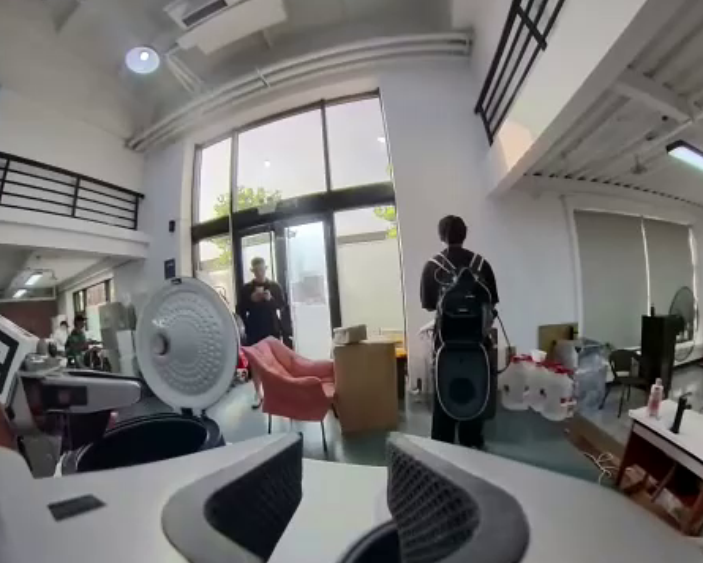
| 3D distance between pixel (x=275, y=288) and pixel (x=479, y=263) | 216 centimetres |
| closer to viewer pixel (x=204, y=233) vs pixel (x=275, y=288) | Pixel (x=275, y=288) |
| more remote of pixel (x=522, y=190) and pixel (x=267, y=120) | Pixel (x=267, y=120) |
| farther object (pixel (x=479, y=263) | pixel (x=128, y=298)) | Pixel (x=128, y=298) |
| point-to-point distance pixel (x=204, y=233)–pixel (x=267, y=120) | 225 centimetres |
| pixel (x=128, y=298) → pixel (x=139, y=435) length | 521 centimetres |
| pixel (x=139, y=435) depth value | 31 centimetres |
